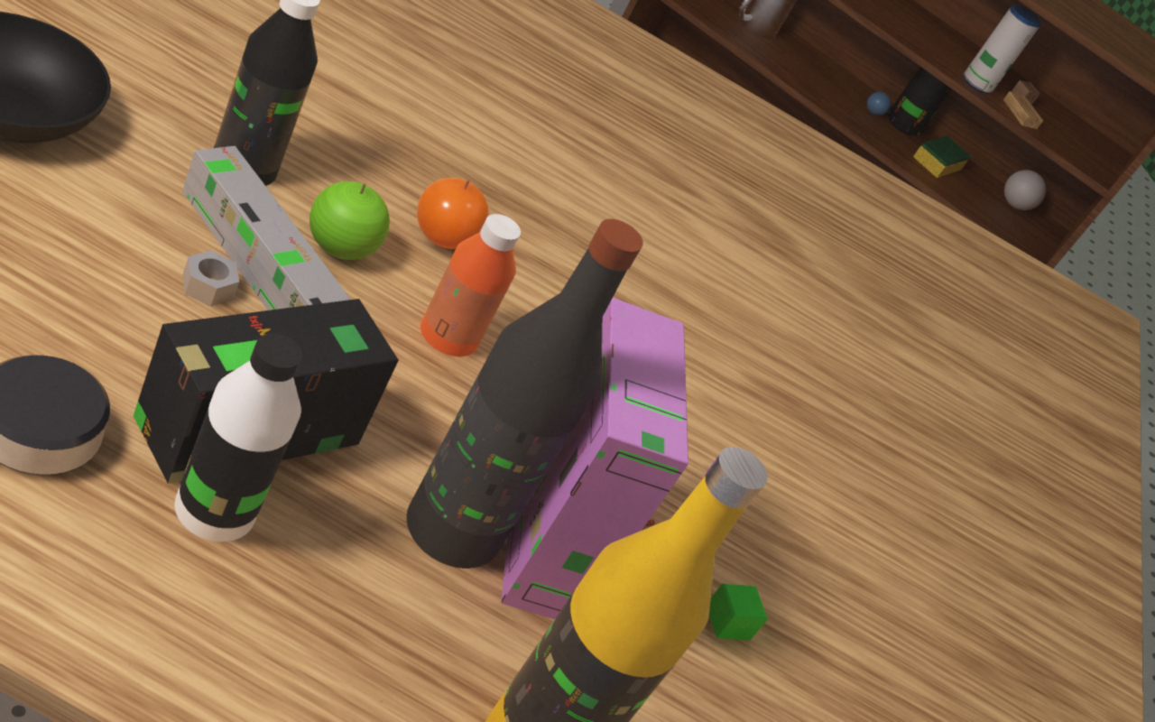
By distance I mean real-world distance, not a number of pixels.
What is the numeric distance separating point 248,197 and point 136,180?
10.7 centimetres

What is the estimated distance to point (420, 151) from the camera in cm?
140.8

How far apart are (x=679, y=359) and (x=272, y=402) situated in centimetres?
28.9

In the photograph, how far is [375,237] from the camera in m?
1.22

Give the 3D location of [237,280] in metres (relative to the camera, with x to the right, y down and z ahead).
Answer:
(-0.271, -0.064, 1.143)

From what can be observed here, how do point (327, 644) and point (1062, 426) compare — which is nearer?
point (327, 644)

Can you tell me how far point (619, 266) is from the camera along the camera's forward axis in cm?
89.6

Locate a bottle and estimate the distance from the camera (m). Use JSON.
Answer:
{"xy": [271, 87], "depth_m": 1.193}

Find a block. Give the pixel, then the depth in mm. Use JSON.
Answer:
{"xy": [736, 612], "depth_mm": 1098}

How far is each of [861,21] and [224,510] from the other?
1617mm

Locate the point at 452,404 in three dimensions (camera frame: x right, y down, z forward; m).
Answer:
(-0.102, 0.036, 1.175)

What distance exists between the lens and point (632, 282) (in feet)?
4.59

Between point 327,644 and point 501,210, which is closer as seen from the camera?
point 327,644

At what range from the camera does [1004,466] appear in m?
1.45

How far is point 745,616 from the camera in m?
1.10

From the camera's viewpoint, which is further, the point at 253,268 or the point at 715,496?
the point at 253,268

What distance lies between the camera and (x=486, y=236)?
1.15 metres

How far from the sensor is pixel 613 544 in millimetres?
860

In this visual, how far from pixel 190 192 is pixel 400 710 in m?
0.50
